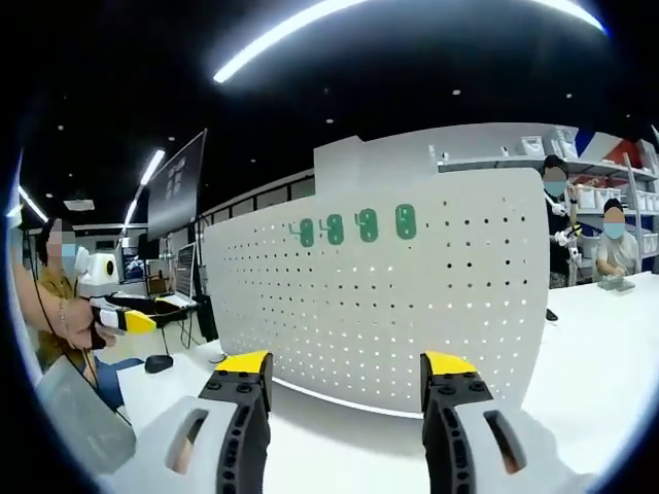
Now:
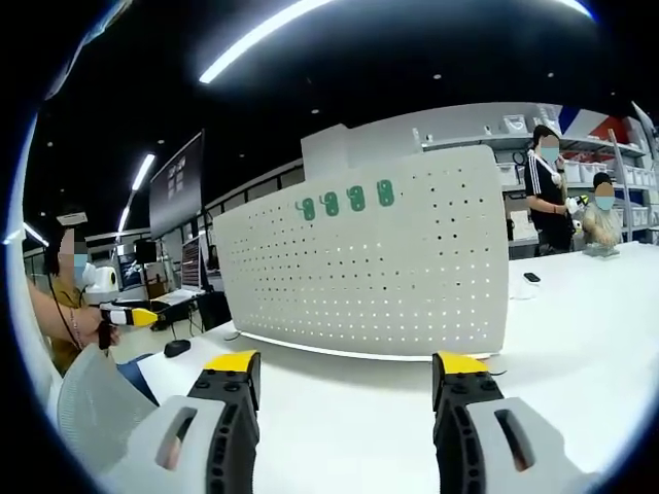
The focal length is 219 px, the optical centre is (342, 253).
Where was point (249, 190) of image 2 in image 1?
[258, 197]
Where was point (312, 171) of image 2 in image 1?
[323, 183]
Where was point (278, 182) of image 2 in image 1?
[288, 191]
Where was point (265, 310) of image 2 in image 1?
[252, 339]
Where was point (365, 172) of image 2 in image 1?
[381, 191]
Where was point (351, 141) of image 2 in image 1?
[365, 154]
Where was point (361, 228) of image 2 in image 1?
[371, 265]
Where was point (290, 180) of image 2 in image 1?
[301, 191]
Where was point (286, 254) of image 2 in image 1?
[278, 283]
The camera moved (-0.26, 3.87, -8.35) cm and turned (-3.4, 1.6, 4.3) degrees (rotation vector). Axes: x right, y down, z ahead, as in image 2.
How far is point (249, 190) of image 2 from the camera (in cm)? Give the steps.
Match in image 1: (258, 197)
Lens distortion: too large to triangulate
Depth by eye ≈ 437.7 cm
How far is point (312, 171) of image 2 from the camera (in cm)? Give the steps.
Match in image 1: (323, 183)
Lens distortion: small
Corrected for the turn = (323, 183) rotated by (3.4, -1.6, -4.3) degrees = (311, 170)
Shift in x = 311 - 312 = -1 px, too small to triangulate
Depth by eye ≈ 300.3 cm
